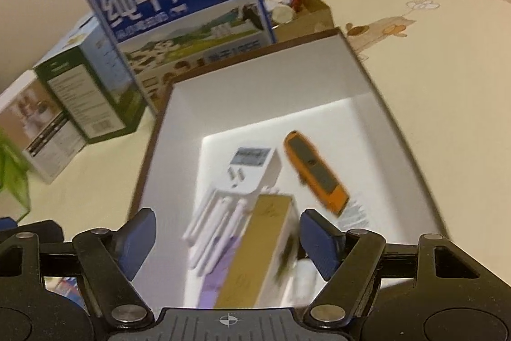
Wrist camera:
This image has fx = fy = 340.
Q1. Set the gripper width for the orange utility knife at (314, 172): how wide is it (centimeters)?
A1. That'd be about 3.5 cm.

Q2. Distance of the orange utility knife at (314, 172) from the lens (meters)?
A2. About 0.381 m from the camera.

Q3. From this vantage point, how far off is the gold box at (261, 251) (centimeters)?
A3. Looks like 28.5 cm.

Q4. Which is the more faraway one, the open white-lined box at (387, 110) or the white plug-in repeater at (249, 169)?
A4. The white plug-in repeater is further away.

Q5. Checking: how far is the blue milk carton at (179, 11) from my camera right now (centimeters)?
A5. Roughly 43.6 cm from the viewpoint.

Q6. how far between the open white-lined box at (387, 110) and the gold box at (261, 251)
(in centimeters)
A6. Looks like 16.8 cm.

